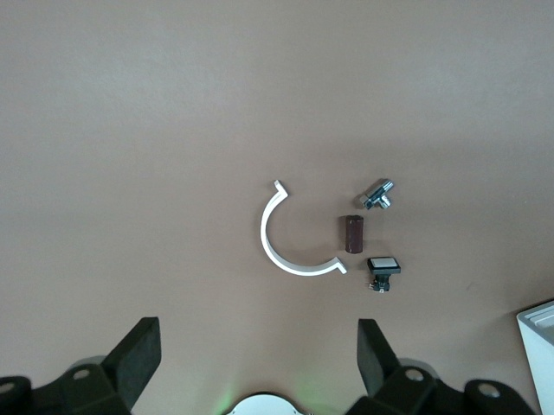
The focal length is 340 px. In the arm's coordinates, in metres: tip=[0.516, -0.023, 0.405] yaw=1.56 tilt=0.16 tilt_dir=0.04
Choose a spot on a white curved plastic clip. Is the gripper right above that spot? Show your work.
White curved plastic clip: at (300, 270)
Where the gripper would land: (271, 187)
Error right in the image ≈ 0.049 m
Error up in the image ≈ -0.146 m
Image right, in the arm's axes = (cos(yaw), sin(yaw)) = (cos(1.56), sin(1.56)) = (0.011, 1.000)
Image up, in the arm's axes = (-sin(yaw), cos(yaw)) = (-1.000, 0.011)
Move = error right × image right + error up × image up = 0.049 × (0.011, 1.000) + (-0.146) × (-1.000, 0.011) = (0.147, 0.047) m
New position = tip + move = (0.516, -0.023) + (0.147, 0.047) = (0.663, 0.024) m
Distance to move = √(0.147² + 0.047²) = 0.154 m
Lined up (within 0.02 m)? 0.154 ≥ 0.02, so no
